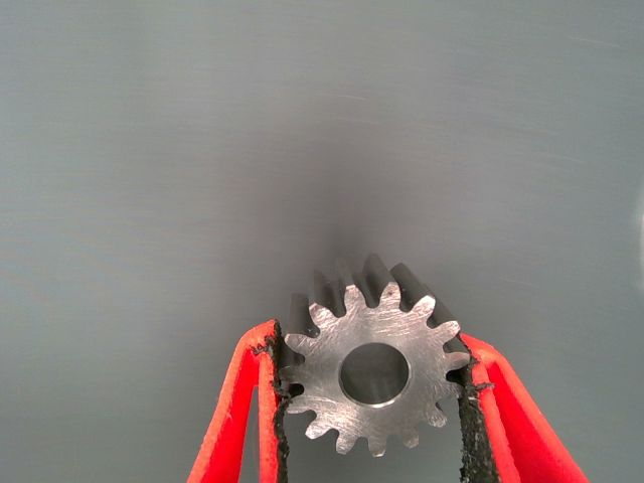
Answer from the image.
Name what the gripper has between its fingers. a silver metal gear
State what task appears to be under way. picking up or placing a gear
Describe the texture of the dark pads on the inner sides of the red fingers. rough, ragged and crumbly
Let me check the distance from pixel (535, 69) to the planetary gear at (372, 367). (in cm) Number only. 13.2
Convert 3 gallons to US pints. 24 pints
Distance of pixel (257, 17) from the lens in cm? Number only. 14.1
